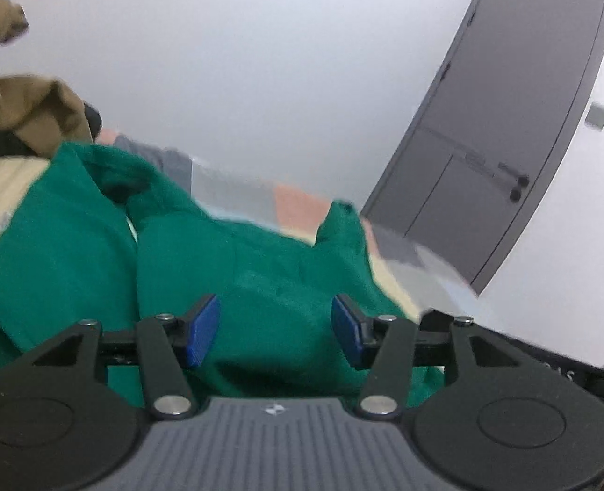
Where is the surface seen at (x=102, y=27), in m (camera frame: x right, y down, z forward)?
(-0.831, -0.912, 1.077)

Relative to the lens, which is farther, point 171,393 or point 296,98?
point 296,98

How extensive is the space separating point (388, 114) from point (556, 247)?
1.153 m

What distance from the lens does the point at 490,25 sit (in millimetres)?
1469

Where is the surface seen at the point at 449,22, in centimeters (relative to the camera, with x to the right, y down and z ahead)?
(87.7, -126.5, 157.9)

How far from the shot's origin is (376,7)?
56.25 inches

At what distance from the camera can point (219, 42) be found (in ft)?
4.322

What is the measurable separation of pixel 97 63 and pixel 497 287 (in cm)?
196.8

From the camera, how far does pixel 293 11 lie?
1.336 meters

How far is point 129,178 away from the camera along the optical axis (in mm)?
350

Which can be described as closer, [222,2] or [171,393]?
[171,393]

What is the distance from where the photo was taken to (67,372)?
63 millimetres

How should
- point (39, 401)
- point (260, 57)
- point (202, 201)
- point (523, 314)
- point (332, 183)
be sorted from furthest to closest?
1. point (332, 183)
2. point (260, 57)
3. point (523, 314)
4. point (202, 201)
5. point (39, 401)

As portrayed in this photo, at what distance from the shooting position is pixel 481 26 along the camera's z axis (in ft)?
4.996

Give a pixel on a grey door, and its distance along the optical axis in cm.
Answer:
(506, 131), 137.7 cm

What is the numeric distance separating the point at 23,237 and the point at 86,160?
0.544 ft

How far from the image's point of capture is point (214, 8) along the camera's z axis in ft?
3.985

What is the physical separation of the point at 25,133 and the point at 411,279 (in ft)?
2.542
